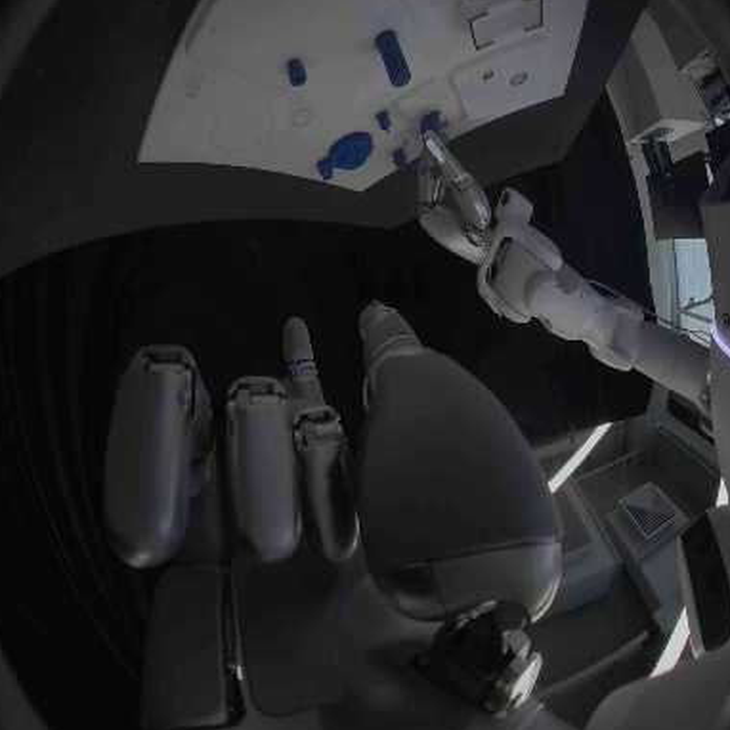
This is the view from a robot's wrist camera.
Input: The spot at [413, 90] closer than 14cm to the lens?
[1] No [2] Yes
Output: 1
Input: The spot at [255, 104] closer than 40cm to the lens?
[1] No [2] Yes
Output: 2
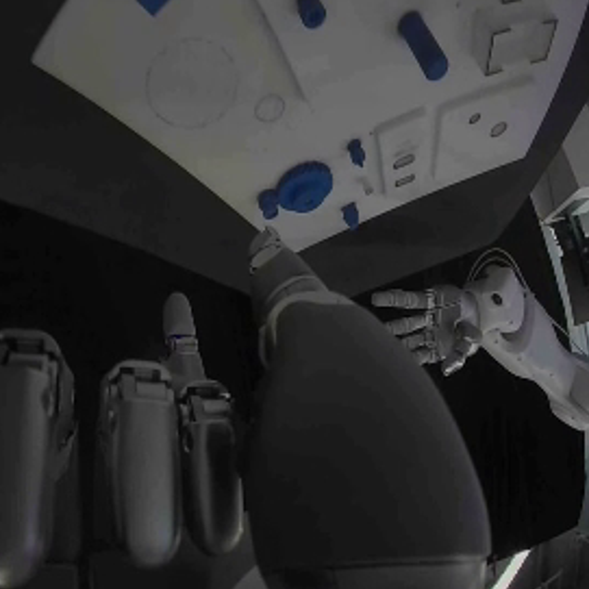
Input: The spot at [229, 257] closer than 100cm to the lens?
[1] Yes [2] No
Output: 1
Input: The spot at [240, 48] closer than 10cm to the lens?
[1] No [2] Yes
Output: 1
